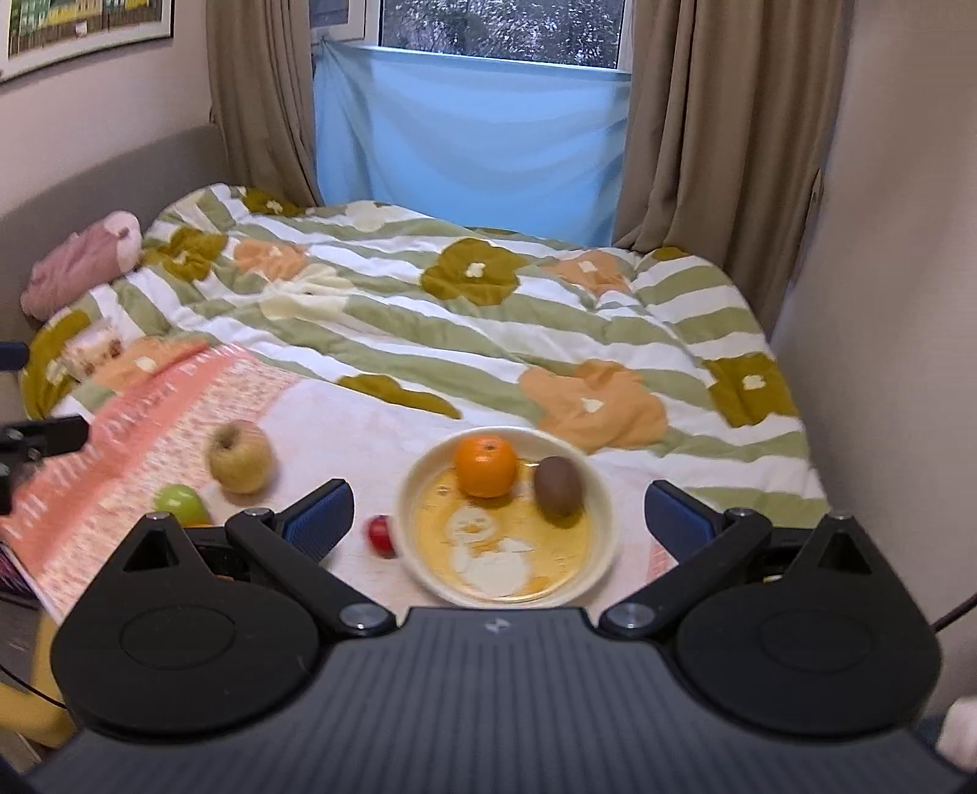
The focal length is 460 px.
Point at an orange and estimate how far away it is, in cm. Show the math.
Location: (486, 464)
Endpoints: (454, 466), (518, 466)
Size in the image = 518 − 454 = 64 px
True size ≈ 5.8 cm
Distance = focal length × true size ÷ size in the image = 460 × 5.8 ÷ 64 = 41.7 cm
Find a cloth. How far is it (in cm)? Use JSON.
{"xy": [734, 87], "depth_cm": 90.7}
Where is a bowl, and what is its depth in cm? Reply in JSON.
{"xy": [534, 444], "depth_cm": 45.5}
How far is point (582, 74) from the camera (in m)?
1.214
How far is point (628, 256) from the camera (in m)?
1.303
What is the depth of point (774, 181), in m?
1.076
